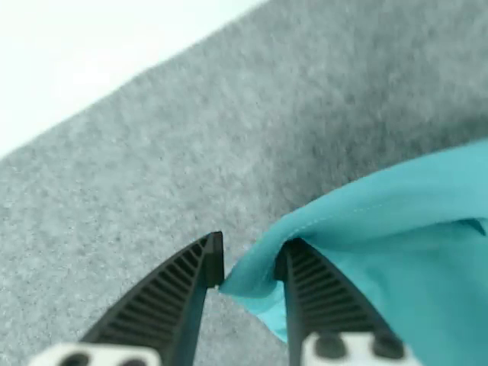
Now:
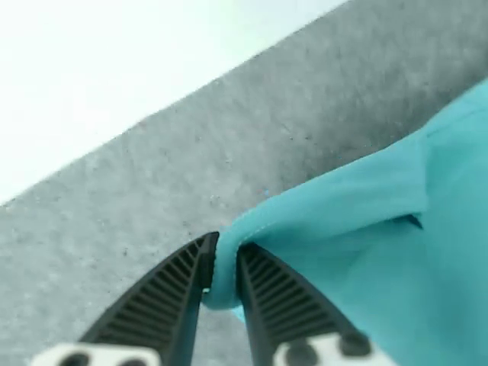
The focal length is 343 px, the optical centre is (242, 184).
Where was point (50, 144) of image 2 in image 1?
[25, 103]
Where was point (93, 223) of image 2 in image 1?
[80, 201]
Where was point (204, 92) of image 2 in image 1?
[215, 41]
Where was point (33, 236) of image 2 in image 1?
[10, 213]
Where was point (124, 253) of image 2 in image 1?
[117, 238]
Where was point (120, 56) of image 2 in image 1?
out of view
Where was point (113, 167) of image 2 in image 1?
[103, 133]
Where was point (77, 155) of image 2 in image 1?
[59, 118]
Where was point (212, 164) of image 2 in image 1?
[225, 132]
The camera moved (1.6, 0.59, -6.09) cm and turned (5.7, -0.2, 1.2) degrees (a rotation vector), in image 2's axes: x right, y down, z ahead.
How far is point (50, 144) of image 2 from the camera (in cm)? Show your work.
In image 1: (25, 103)
Lens distortion: small
With the camera's turn undone = (25, 103) rotated by (-5.7, 0.2, -1.2) degrees = (29, 143)
Parallax in x = 29 − 50 = -21 px
Pixels from centre = 29 − 242 = -213 px
Depth = (focal length × move right − pixels from centre × move ahead) ÷ parallax = (343 × 1.6 − (-213) × (-6.09)) ÷ (-21) = (548.8 − 1297.17) ÷ (-21) = -748.37 ÷ (-21) = 35.6 cm
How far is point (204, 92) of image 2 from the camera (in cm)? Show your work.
In image 1: (215, 41)
Lens distortion: small
With the camera's turn undone = (215, 41) rotated by (-5.7, 0.2, -1.2) degrees = (215, 80)
Parallax in y = 80 − 92 = -12 px
Pixels from centre = 80 − 184 = -104 px
Depth = (focal length × move down − pixels from centre × move ahead) ÷ parallax = (343 × 0.59 − (-104) × (-6.09)) ÷ (-12) = (202.37 − 633.36) ÷ (-12) = -430.99 ÷ (-12) = 35.9 cm
